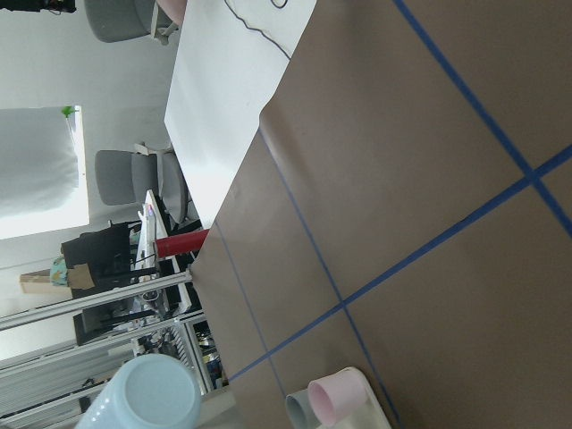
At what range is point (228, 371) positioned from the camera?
52.64 inches

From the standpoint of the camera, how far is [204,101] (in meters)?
1.355

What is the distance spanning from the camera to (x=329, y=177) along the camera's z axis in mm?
689

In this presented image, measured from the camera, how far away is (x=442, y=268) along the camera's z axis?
52.5 cm

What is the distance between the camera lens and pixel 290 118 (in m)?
0.754

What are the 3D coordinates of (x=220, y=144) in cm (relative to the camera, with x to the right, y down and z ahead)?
(-21.2, -21.8, 131.0)

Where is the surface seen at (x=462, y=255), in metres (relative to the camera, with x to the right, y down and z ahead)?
(0.210, 0.050, 0.496)

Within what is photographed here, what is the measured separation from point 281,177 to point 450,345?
436mm

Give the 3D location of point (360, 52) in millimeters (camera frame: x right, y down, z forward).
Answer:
(102, -224, 576)

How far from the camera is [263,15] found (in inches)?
38.07

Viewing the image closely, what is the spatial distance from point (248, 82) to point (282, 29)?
0.203 m

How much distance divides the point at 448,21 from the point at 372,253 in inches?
12.99

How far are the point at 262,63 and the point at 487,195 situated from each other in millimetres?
711

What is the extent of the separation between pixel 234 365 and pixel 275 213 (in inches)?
25.14

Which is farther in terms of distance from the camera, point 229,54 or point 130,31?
point 130,31

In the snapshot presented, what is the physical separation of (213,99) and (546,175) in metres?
1.061

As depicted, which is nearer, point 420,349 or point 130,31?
point 420,349

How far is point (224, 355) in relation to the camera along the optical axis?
1.335 meters

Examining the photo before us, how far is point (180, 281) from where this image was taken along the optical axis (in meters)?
1.458

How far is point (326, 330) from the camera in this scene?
0.786 meters

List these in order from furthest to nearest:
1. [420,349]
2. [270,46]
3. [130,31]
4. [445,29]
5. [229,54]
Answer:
1. [130,31]
2. [229,54]
3. [270,46]
4. [420,349]
5. [445,29]

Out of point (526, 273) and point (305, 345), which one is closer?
point (526, 273)

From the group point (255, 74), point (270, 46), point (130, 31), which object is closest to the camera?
point (270, 46)
